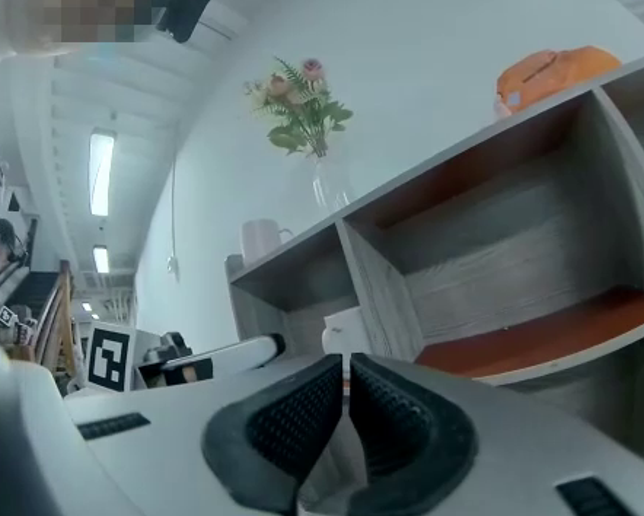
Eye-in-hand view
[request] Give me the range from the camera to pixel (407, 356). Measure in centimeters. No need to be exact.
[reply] I'd say 26 centimeters.
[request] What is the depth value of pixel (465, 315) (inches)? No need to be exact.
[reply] Roughly 11 inches from the viewpoint.
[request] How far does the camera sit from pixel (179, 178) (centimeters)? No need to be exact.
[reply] Its depth is about 130 centimeters.
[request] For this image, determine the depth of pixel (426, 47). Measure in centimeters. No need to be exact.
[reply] Estimated at 30 centimeters.
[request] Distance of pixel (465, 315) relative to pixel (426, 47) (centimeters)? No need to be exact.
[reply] ~51 centimeters
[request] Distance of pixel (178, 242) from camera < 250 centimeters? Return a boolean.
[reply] true
